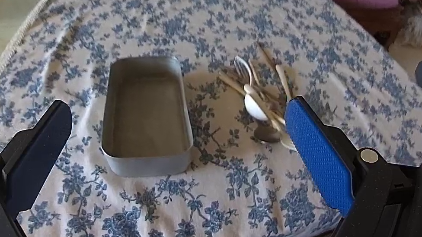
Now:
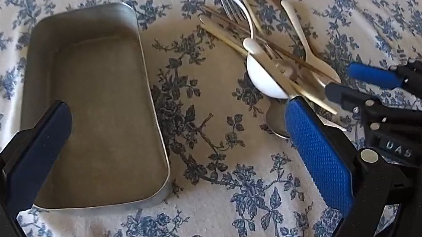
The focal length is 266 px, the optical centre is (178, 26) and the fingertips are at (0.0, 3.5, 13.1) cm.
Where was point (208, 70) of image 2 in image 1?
[221, 103]
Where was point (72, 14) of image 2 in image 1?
[137, 60]
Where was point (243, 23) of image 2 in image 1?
[246, 77]
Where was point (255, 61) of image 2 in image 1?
[250, 98]
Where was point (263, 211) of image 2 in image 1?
[246, 185]
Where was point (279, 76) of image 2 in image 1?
[265, 108]
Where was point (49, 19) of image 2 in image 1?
[120, 61]
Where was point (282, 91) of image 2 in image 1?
[266, 116]
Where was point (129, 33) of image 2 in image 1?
[174, 77]
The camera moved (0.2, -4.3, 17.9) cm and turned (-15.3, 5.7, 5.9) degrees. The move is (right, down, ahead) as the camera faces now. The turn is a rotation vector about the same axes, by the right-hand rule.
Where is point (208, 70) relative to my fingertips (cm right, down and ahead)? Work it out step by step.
Match in image 1: (221, 103)
Lens distortion: too large to triangulate
Estimated depth ≈ 29.2 cm
Right of the camera = (x − centre x) × depth ÷ focal length = (208 − 178) × 29.2 ÷ 266 = 3.3 cm
Down from the camera = (y − centre y) × depth ÷ focal length = (70 − 26) × 29.2 ÷ 266 = 4.8 cm
From the fingertips = (right, down, depth) − fingertips = (3.3, 4.8, 29.2) − (0.0, 3.5, 13.1) = (3.3, 1.3, 16.1) cm
Would the fingertips close on that exact spot? no
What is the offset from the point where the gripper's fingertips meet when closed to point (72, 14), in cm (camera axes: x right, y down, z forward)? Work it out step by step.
Match in image 1: (137, 60)
Lens distortion: too large to triangulate
Estimated depth ≈ 28.7 cm
Right of the camera ≈ -12.2 cm
Down from the camera ≈ -1.4 cm
From the fingertips = (right, down, depth) − fingertips = (-12.2, -1.4, 28.7) − (0.0, 3.5, 13.1) = (-12.2, -4.9, 15.6) cm
Would the fingertips close on that exact spot? no
